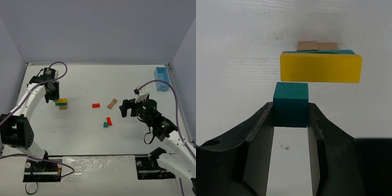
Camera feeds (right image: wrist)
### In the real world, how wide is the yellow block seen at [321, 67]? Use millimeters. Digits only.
26

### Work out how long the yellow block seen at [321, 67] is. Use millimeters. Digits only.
74

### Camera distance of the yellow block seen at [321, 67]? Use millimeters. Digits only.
174

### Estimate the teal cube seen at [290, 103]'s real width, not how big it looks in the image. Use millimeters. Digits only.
25

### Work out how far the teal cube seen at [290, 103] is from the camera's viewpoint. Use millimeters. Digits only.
134

